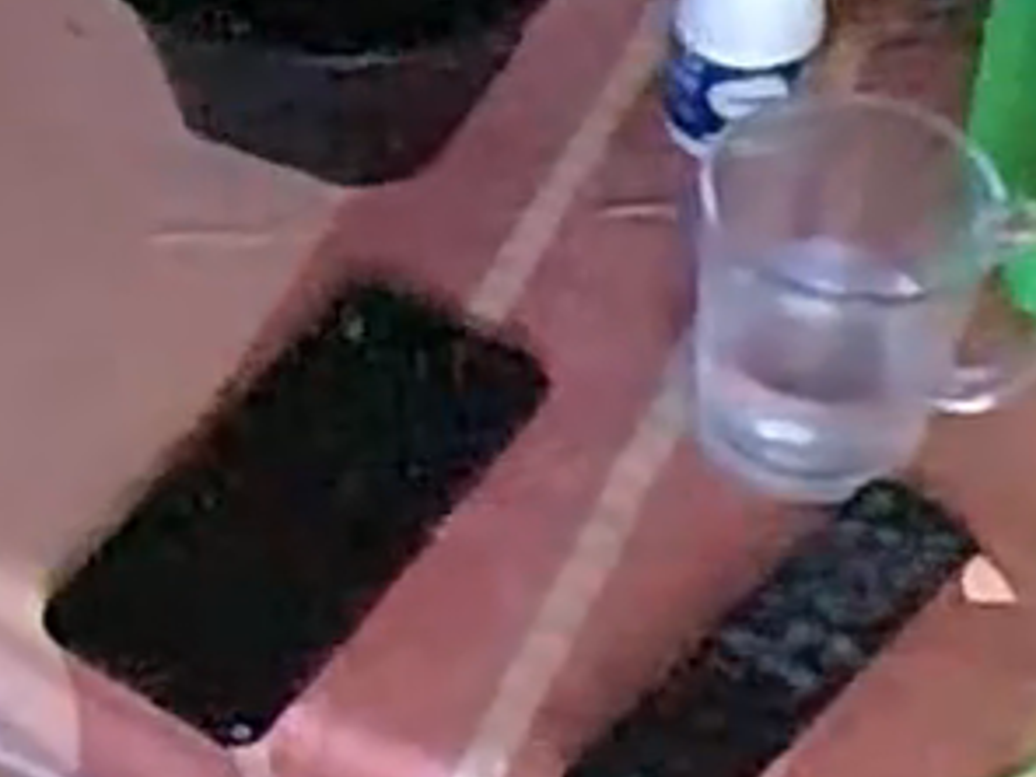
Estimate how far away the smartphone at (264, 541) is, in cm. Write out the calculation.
Opposite edges: (459, 313), (133, 694)
True size across the view ≈ 14.8 cm
Size in pixels = √((459 - 133)² + (694 - 313)²) = 501 px
Focal length ≈ 2420 px
Distance from the camera = focal length × true size / size in pixels = 2420 × 14.8 / 501 = 71.5 cm
